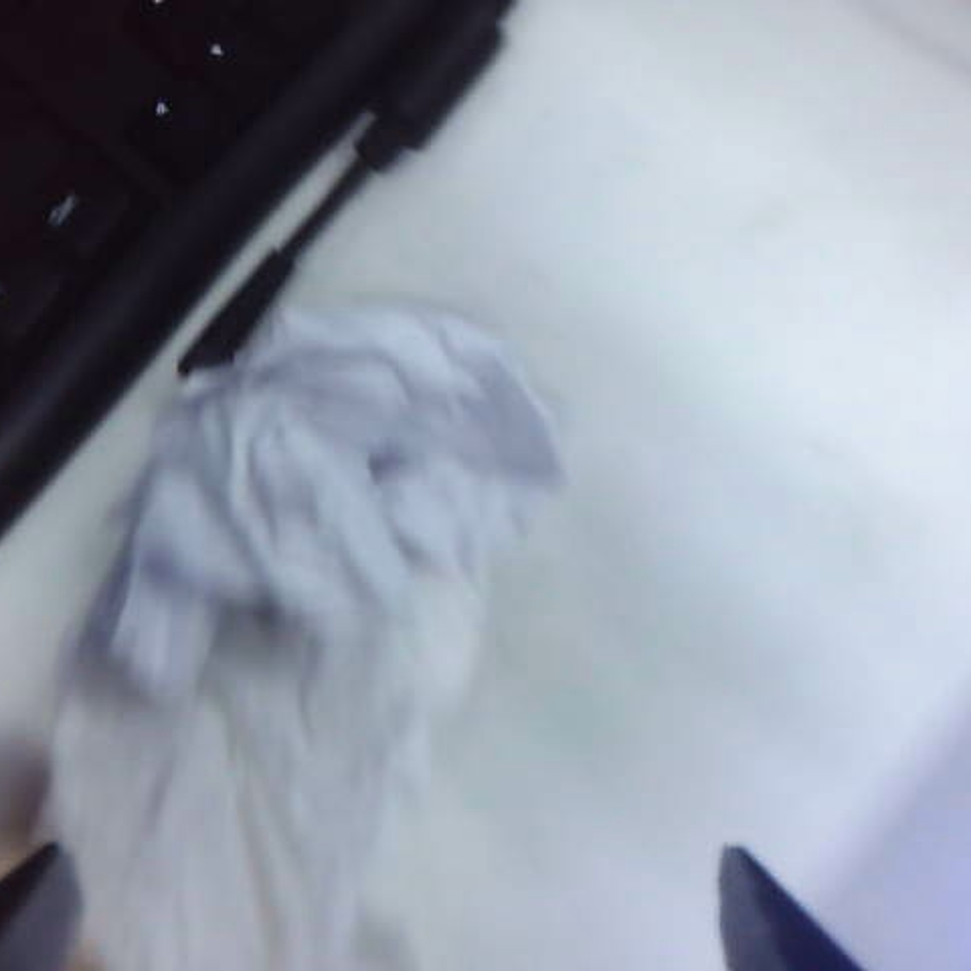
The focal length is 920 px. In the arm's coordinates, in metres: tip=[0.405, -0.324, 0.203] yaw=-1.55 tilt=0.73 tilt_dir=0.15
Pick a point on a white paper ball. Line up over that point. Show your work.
White paper ball: at (310, 607)
Where the gripper would land: (491, 774)
Offset right in the picture ~ -0.040 m
Offset up in the picture ~ 0.034 m
Picture right, in the arm's axes = (cos(yaw), sin(yaw)) = (cos(-1.55), sin(-1.55)) = (0.021, -1.000)
Picture up, in the arm's axes = (-sin(yaw), cos(yaw)) = (1.000, 0.021)
Move = offset right * picture right + offset up * picture up = -0.040 * (0.021, -1.000) + 0.034 * (1.000, 0.021) = (0.033, 0.041) m
New position = tip + move = (0.405, -0.324) + (0.033, 0.041) = (0.438, -0.283) m
Distance to move = sqrt(0.033**2 + 0.041**2) = 0.053 m
Lined up already (within 0.02 m)? 0.053 >= 0.02, so no
